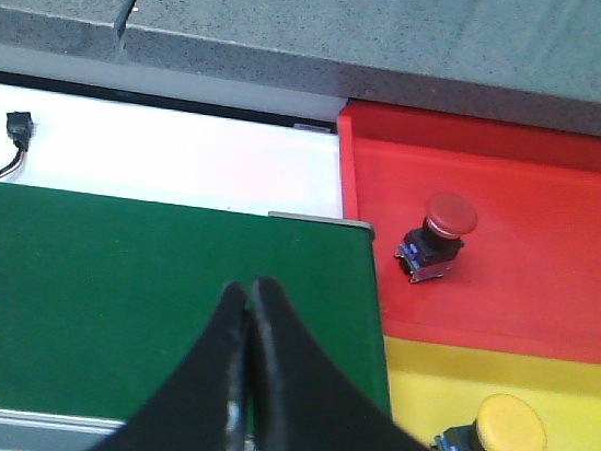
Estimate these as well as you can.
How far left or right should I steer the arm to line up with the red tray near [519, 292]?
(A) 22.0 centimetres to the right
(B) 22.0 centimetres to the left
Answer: A
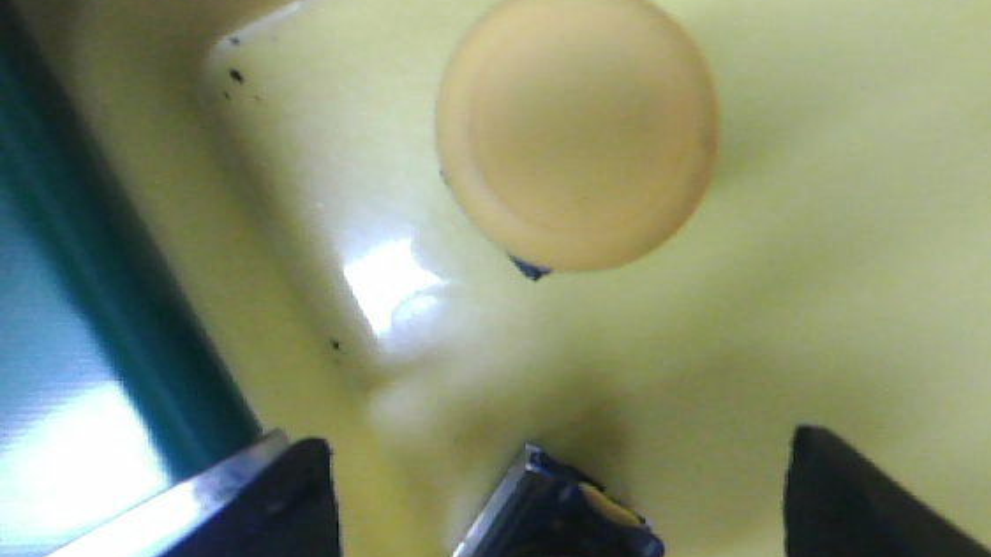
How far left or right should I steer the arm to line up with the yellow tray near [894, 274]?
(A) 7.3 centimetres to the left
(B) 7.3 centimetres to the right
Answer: B
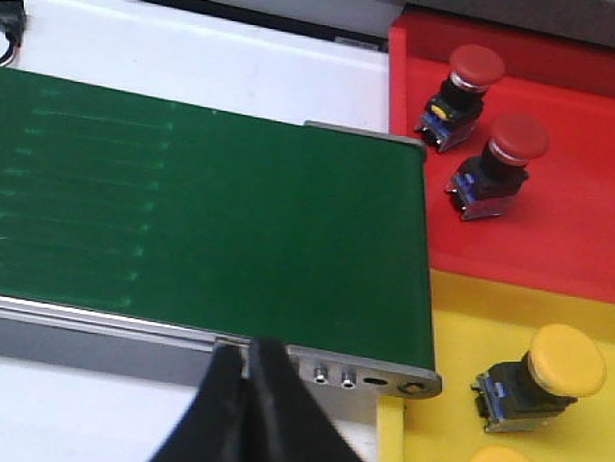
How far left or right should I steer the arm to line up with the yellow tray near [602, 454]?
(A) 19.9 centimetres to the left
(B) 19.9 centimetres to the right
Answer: B
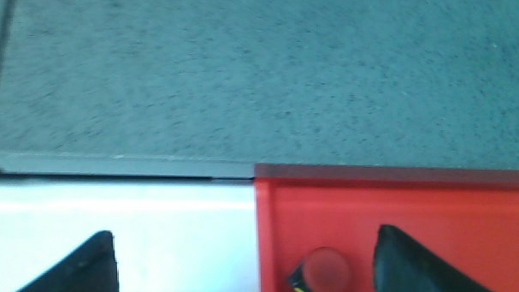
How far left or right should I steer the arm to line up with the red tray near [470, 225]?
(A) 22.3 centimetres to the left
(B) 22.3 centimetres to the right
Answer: B
